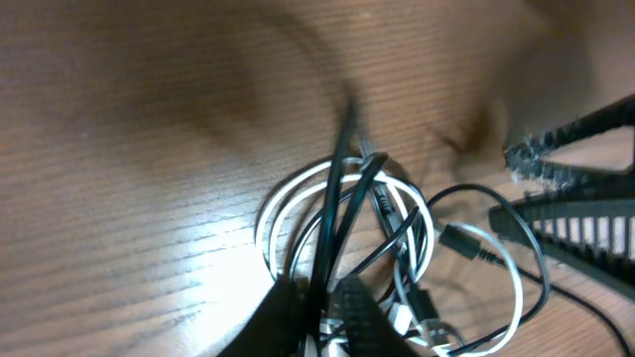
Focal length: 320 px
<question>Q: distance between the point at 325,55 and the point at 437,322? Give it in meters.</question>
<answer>0.15 meters</answer>
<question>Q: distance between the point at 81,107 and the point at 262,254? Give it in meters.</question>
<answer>0.11 meters</answer>
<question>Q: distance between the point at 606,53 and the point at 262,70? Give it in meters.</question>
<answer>0.24 meters</answer>
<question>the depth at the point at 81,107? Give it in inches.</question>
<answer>5 inches</answer>
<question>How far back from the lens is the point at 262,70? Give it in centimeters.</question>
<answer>16 centimeters</answer>
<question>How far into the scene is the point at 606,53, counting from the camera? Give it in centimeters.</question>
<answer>22 centimeters</answer>
